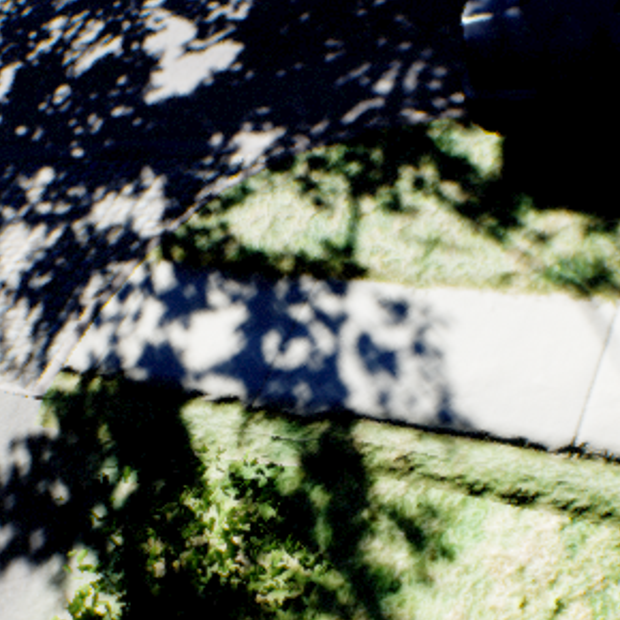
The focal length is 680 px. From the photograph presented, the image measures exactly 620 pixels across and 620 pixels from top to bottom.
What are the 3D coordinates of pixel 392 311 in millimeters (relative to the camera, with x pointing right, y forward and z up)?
(592, 5047, -51)

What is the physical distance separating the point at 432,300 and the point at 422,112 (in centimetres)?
247

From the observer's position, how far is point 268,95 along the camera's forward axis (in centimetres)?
805

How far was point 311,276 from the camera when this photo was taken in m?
5.62

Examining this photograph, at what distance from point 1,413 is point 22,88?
666cm

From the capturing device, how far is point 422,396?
4427 millimetres

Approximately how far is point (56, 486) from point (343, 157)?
381 centimetres

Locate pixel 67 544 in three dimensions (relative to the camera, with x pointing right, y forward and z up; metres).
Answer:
(-1.78, 4.74, -1.72)

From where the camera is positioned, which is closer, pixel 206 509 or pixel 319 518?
pixel 319 518

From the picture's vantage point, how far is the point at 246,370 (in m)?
5.15

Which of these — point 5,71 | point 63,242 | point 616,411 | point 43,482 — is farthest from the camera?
point 5,71

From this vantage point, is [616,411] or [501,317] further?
[501,317]

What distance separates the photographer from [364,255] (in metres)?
5.56

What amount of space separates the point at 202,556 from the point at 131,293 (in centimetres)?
292

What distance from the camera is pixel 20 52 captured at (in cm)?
1217

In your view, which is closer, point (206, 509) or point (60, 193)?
point (206, 509)

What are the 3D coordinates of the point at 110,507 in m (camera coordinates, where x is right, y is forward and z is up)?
(-1.45, 4.76, -1.45)

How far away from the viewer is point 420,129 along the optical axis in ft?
21.1

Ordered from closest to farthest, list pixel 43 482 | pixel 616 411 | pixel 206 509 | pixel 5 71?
pixel 616 411
pixel 206 509
pixel 43 482
pixel 5 71

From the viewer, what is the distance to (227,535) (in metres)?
4.25

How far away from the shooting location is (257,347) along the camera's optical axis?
17.3 feet

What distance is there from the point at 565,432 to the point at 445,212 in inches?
87.7

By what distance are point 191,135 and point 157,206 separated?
1163 mm
